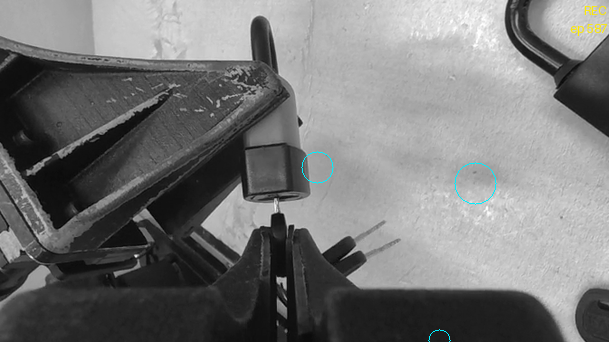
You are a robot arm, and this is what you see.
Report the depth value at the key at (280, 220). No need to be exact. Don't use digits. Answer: Fourteen centimetres.
